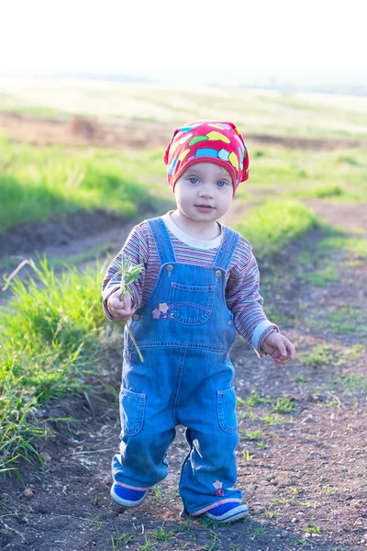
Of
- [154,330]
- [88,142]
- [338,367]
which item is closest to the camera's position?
[154,330]

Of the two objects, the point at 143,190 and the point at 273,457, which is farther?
the point at 143,190

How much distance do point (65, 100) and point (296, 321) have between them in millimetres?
22508

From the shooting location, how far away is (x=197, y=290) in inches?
108

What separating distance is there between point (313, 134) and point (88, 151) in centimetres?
1477

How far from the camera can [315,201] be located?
1309 cm

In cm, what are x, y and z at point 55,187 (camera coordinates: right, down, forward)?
(-163, -112, 1006)

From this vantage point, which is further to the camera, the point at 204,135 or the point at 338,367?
the point at 338,367

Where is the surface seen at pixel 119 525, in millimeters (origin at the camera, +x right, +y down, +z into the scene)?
(-228, 896, 2830)

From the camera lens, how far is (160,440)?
2814mm

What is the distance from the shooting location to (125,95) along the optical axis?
28062mm

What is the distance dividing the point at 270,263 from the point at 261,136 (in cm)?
2184

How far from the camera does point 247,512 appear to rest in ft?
9.24

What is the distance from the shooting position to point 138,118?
28453mm

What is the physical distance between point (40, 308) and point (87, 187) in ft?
22.4

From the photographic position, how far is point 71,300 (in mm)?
4512

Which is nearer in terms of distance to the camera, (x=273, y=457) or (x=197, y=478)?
(x=197, y=478)

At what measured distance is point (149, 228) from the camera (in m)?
2.83

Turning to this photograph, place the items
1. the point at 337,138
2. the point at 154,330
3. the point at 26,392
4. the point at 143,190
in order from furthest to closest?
the point at 337,138 > the point at 143,190 > the point at 26,392 > the point at 154,330

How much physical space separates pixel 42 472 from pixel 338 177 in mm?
15710

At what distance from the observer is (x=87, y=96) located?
88.6ft

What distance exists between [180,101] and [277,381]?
83.7ft

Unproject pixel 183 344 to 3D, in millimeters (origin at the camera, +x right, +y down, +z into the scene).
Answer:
(-2, 240, 2740)
